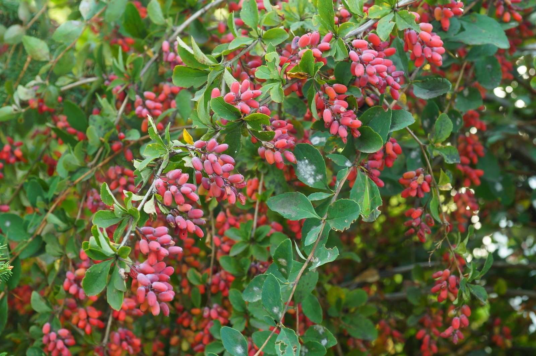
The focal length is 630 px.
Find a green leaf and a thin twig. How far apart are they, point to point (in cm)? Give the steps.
Green leaf: at (481, 31), depth ≈ 53.7 cm
Thin twig: at (141, 205), depth ≈ 39.4 cm
Offset in the image plane ≈ 29.9 cm
Depth offset = 53.7 − 39.4 = 14.3 cm
Distance = √(offset in the image plane² + depth offset²) = √(29.9² + 14.3²) = 33.1 cm
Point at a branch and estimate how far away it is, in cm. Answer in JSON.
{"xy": [78, 83], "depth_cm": 63.8}
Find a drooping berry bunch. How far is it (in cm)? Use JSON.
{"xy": [155, 270], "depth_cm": 41.1}
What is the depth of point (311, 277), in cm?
48.1
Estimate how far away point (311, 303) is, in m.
0.514
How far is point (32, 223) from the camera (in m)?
0.580
